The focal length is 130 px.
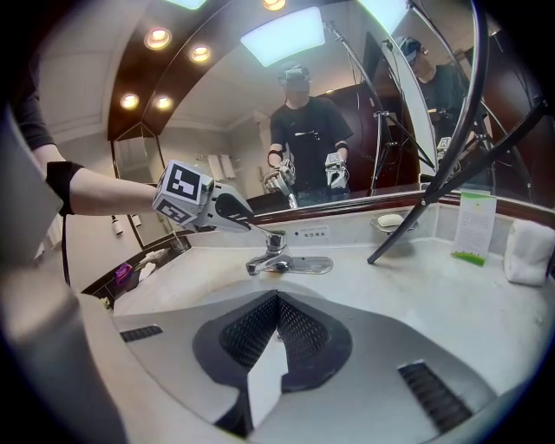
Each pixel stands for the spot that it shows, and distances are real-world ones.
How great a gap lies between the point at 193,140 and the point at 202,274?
174.5 centimetres

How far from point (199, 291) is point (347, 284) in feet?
1.373

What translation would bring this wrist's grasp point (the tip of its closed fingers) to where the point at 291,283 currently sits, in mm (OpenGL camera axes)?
(38, -89, -193)

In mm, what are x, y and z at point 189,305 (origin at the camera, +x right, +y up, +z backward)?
(-257, -234, -298)

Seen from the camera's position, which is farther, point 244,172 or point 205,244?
point 244,172

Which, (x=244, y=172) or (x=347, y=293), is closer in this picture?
(x=347, y=293)

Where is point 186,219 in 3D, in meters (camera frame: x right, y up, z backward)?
(-0.158, 0.007, -0.197)

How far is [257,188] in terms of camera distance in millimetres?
1992

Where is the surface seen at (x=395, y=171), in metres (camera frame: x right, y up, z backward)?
(0.718, 0.328, -0.621)

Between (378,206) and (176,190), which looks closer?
(176,190)

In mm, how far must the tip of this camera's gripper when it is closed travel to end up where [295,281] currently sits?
219

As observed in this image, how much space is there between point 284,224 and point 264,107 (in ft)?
6.575

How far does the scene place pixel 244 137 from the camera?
1.732 meters

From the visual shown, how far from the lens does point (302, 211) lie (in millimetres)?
381

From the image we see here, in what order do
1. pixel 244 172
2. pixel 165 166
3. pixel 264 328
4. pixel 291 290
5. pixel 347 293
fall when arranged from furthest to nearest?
1. pixel 244 172
2. pixel 165 166
3. pixel 291 290
4. pixel 347 293
5. pixel 264 328

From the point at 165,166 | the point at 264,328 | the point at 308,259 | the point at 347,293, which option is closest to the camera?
the point at 264,328

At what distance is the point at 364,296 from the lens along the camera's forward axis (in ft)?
0.665

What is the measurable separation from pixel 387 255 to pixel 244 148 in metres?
2.106

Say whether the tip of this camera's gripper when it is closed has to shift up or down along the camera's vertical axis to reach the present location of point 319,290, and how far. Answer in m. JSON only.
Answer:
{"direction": "down", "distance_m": 0.088}

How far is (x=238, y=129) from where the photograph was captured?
1.711m

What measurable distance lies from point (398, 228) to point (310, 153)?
799 mm

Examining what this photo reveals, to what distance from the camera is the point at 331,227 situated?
0.360 m

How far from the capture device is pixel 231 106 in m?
1.341

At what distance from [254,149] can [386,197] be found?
1.922 metres

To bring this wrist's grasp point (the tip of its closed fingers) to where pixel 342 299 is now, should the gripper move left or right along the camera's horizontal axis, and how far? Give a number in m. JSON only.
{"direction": "right", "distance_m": 0.129}

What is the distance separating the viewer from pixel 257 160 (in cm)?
181.8

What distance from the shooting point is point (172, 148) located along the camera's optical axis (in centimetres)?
112.5
